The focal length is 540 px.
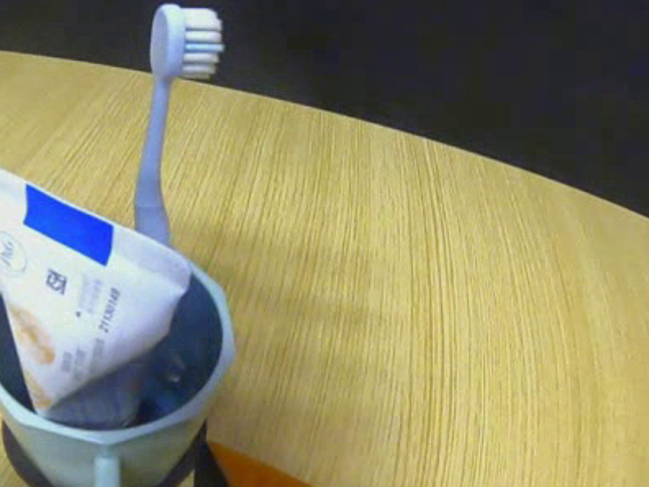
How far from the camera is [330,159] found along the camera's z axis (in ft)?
1.41

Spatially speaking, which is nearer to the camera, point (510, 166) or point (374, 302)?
point (374, 302)

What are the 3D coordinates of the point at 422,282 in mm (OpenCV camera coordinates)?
(69, 29, 358)

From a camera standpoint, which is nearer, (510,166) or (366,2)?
(366,2)

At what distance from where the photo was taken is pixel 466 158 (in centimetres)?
48.9

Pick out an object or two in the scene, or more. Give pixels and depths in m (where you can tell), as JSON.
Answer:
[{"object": "toothpaste", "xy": [71, 295]}, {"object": "cup", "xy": [105, 404]}, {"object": "dark coaster", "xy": [20, 458]}, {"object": "toothbrush", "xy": [158, 123]}, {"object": "wooden desktop", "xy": [471, 286], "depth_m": 0.369}]

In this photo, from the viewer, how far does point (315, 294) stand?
0.32m

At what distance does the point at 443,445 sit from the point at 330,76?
33.1 cm

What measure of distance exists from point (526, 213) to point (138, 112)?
35.8 cm

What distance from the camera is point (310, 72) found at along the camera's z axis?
43.7 centimetres

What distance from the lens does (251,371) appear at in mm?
274

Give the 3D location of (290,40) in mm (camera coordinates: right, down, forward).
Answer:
(-15, -187, 411)

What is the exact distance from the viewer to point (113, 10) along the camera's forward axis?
390 mm

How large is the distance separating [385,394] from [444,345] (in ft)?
0.20

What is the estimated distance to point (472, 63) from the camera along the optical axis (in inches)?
16.52

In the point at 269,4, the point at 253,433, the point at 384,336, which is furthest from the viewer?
the point at 269,4

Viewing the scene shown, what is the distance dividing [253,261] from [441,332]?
0.13m

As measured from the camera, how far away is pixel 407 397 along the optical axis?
0.29 metres
